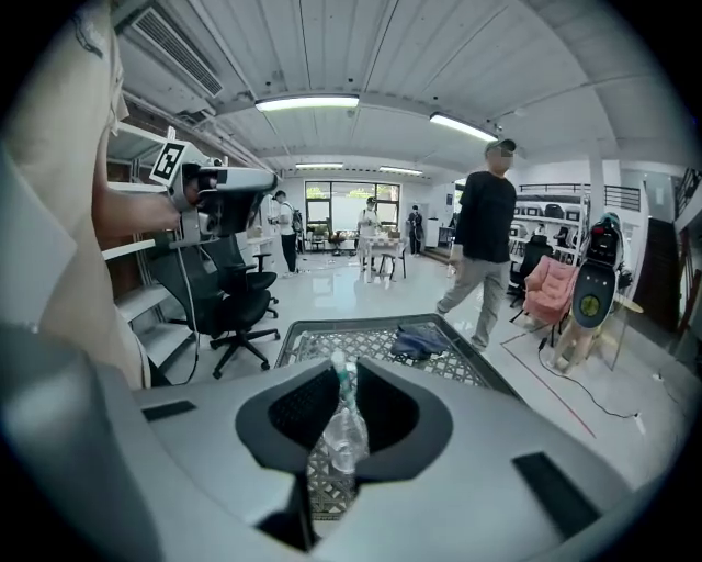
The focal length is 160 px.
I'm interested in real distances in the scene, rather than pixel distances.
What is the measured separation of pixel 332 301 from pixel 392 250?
4.475 ft

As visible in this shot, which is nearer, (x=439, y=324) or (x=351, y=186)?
(x=439, y=324)

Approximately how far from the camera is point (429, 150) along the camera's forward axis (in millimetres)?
3122

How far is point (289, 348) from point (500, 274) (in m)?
1.448

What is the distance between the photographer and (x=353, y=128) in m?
2.522

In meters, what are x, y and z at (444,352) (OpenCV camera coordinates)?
(0.305, 0.240, 0.471)

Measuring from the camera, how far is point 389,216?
5596 mm

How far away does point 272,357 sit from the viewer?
1357mm

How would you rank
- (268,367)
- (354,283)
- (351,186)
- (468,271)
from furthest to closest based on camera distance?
(351,186), (354,283), (268,367), (468,271)

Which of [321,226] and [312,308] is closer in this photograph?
[312,308]

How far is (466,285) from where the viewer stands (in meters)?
1.154

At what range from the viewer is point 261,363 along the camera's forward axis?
127.3 cm

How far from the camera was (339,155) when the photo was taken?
3.399 meters

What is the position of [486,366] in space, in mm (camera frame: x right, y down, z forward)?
(417, 268, 391)

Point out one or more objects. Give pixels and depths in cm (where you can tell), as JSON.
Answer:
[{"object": "table", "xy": [373, 333], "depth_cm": 59.5}, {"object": "pale straw", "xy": [340, 375]}]

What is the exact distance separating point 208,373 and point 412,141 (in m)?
4.860

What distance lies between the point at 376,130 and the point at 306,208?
348.9 cm

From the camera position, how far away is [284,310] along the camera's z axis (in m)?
2.123
